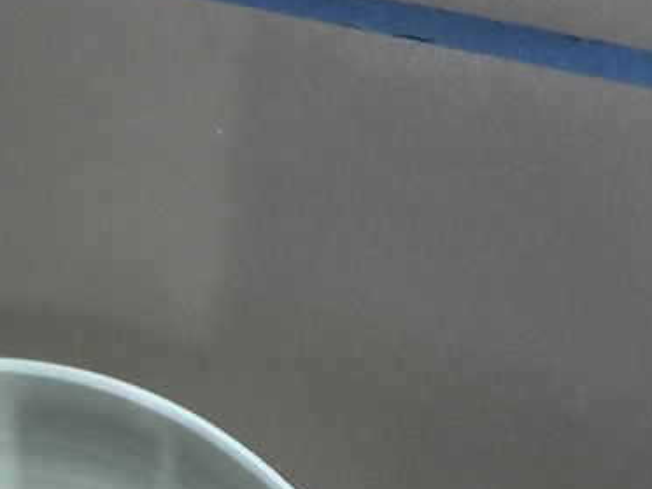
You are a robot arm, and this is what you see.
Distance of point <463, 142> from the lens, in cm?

Point <463, 142> sits about 20.8 cm away.

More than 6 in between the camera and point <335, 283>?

yes

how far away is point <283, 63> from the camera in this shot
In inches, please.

Its depth is about 8.3 in.

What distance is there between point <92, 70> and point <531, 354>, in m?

I get 0.134 m.

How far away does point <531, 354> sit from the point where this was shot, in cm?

Close to 20.0 cm.

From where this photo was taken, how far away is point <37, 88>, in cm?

21.1 cm or so.

